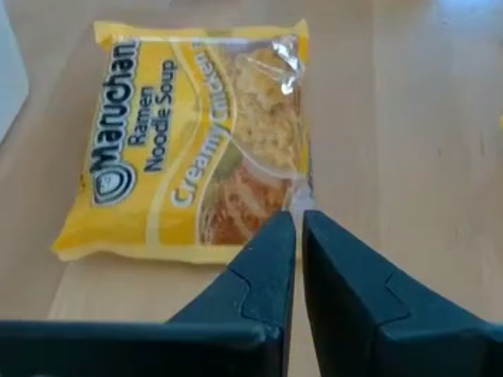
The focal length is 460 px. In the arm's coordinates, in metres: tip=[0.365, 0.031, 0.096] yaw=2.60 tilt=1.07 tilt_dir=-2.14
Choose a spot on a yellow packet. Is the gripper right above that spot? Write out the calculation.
Yellow packet: at (199, 143)
Spot straight below the gripper: (267, 361)
Gap right in the picture ≈ -0.031 m
Gap up in the picture ≈ 0.083 m
Picture right, in the arm's axes = (cos(yaw), sin(yaw)) = (cos(2.60), sin(2.60)) = (-0.857, 0.516)
Picture up, in the arm's axes = (-sin(yaw), cos(yaw)) = (-0.516, -0.857)
Move = gap right * picture right + gap up * picture up = -0.031 * (-0.857, 0.516) + 0.083 * (-0.516, -0.857) = (-0.016, -0.087) m
Goal = tip + move = (0.365, 0.031) + (-0.016, -0.087) = (0.349, -0.056) m
Distance to move = sqrt((-0.016)^2 + (-0.087)^2) = 0.088 m
Lined up (within 0.02 m)? 0.088 >= 0.02, so no
